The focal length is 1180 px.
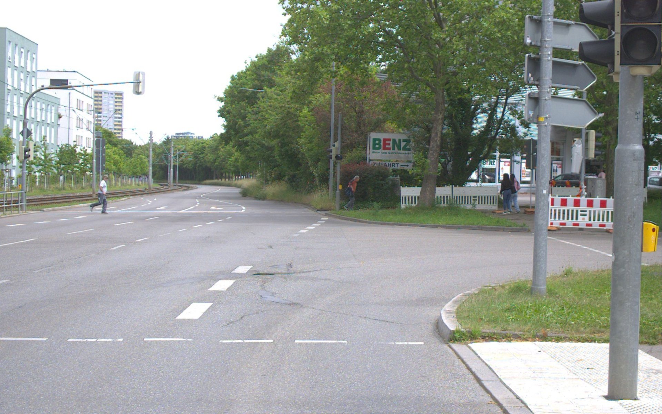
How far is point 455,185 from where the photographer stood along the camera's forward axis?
53.7 meters

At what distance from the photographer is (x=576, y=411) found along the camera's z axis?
25.4ft

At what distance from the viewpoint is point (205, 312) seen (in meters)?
13.4

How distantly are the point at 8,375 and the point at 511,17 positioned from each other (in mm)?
31683

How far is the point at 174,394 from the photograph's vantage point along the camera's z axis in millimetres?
8563

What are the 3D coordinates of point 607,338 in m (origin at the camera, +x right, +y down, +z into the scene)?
(2.62, 1.27, 11.10)

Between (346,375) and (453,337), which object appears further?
(453,337)

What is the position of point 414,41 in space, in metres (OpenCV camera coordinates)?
(3.33, -6.16, 45.61)

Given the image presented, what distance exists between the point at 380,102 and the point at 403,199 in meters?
7.09

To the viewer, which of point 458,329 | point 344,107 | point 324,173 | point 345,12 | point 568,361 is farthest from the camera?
point 324,173

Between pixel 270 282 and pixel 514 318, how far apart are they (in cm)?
580

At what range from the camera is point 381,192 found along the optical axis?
53.8 m

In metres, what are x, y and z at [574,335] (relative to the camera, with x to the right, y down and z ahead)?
(2.31, 1.24, 11.10)

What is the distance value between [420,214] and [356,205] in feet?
25.1

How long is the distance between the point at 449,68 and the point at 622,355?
37.0 m

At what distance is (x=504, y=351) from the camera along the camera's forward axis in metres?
10.6

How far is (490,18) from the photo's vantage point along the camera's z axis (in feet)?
132

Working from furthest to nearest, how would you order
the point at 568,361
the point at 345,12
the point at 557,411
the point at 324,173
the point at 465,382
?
the point at 324,173, the point at 345,12, the point at 568,361, the point at 465,382, the point at 557,411

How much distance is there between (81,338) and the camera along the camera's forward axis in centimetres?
1129

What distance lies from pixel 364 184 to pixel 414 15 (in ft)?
37.1

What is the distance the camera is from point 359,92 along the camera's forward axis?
57918 millimetres

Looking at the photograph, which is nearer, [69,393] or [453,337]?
[69,393]

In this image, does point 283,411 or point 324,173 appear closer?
point 283,411
